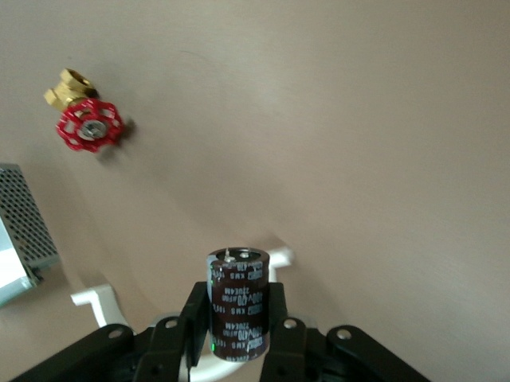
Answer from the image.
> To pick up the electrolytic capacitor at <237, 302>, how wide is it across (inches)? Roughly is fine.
1
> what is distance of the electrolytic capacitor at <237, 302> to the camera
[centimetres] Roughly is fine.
13
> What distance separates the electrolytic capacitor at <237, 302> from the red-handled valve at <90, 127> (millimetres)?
204
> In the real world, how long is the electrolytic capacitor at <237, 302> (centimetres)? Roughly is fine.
5
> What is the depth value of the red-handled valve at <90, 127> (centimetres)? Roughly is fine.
25
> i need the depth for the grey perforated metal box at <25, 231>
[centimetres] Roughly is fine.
29
